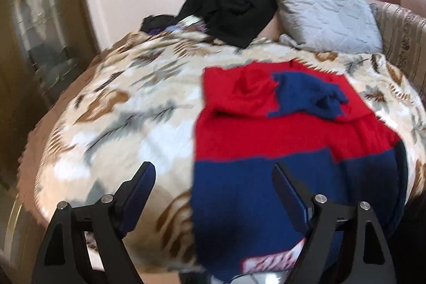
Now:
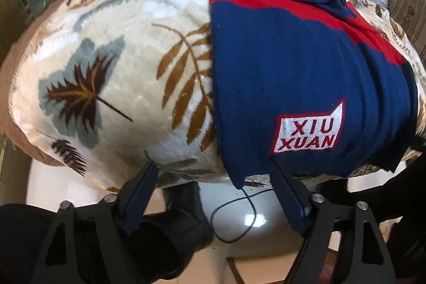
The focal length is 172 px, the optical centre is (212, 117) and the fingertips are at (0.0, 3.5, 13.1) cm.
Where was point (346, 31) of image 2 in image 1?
[329, 148]
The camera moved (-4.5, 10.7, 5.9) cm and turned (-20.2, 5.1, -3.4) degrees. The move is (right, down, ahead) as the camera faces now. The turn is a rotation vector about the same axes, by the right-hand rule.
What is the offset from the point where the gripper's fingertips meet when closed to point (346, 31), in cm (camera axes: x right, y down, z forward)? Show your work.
In image 1: (329, 148)
Lens distortion: too large to triangulate
Estimated depth ≈ 17.6 cm
Right of the camera ≈ 20.2 cm
Down from the camera ≈ -13.0 cm
From the fingertips = (right, down, depth) - fingertips = (20.2, -13.0, 17.6) - (0.0, 3.5, 13.1) = (20.2, -16.5, 4.5) cm
Between the fingers? no
